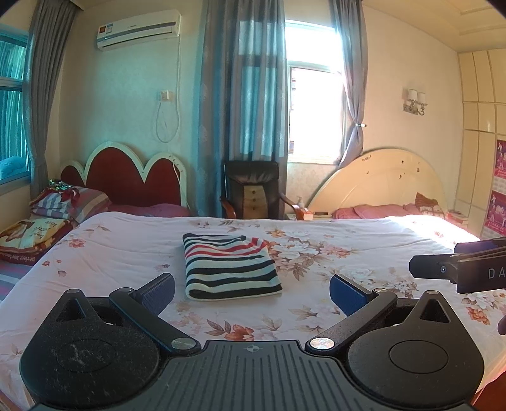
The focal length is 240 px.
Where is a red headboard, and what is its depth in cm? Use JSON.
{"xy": [126, 176], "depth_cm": 188.2}
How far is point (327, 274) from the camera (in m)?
0.601
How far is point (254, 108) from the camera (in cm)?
182.4
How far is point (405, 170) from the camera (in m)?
2.154
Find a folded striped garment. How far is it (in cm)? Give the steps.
Pixel: (229, 267)
Edges: (186, 267), (274, 262)
Span in pixels = √((274 - 186)² + (267 - 262)²) = 88 px
Actual span ≈ 21.0 cm
Depth = focal length · actual span / span in pixels = 240 · 21.0 / 88 = 57.3 cm
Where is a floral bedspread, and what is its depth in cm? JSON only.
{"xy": [332, 253], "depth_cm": 72.6}
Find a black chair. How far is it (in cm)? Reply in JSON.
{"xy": [253, 189], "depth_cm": 186.0}
